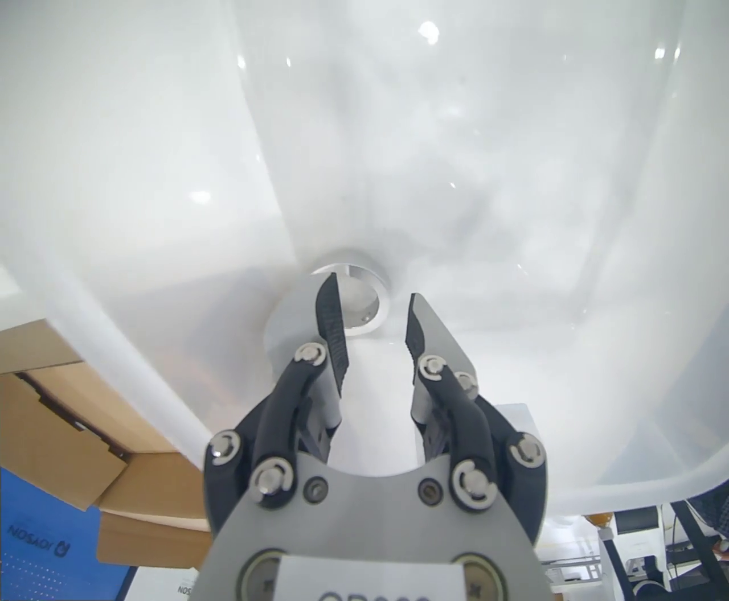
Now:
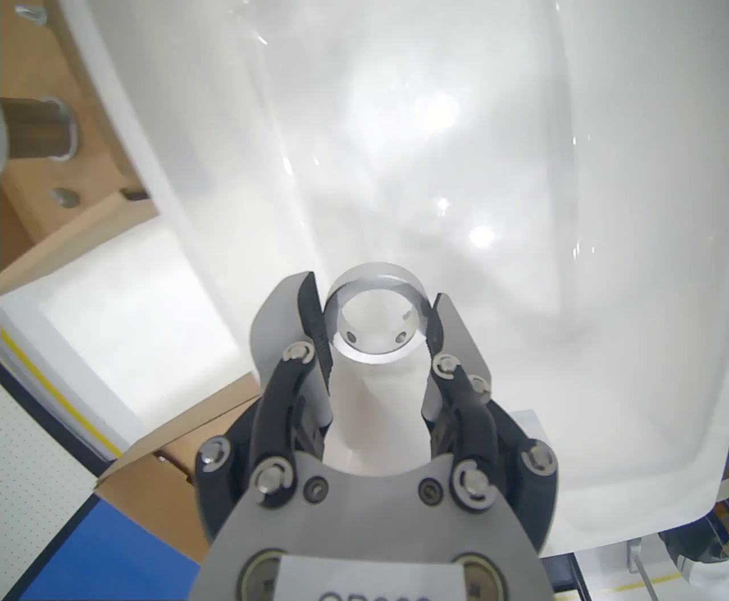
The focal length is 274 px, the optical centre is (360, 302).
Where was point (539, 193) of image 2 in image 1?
[567, 130]
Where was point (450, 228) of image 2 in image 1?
[436, 147]
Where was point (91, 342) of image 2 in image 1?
out of view
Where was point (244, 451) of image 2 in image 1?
on the gripper
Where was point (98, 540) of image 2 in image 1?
out of view
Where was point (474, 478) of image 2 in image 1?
on the gripper
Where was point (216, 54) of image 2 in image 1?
out of view
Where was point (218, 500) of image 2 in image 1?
on the gripper
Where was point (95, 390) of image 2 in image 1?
out of view
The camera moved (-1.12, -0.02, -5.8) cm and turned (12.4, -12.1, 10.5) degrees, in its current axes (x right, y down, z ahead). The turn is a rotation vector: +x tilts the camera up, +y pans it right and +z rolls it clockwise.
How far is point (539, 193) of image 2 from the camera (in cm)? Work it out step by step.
Match in image 1: (567, 130)
Lens distortion: too large to triangulate
Depth ≈ 16.5 cm
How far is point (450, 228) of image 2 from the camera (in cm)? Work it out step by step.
Match in image 1: (436, 147)
Lens distortion: small
With the camera's turn undone = (436, 147) rotated by (-12.4, 12.1, -10.5) degrees = (467, 194)
Parallax in y = 194 - 228 = -34 px
Pixels from centre = 194 - 302 = -108 px
Depth = (focal length · move down - pixels from centre · move ahead) / parallax = (274 · (-0.02) - (-108) · (-5.8)) / (-34) = (-5.48 - 626.4) / (-34) = -631.88 / (-34) = 18.6 cm
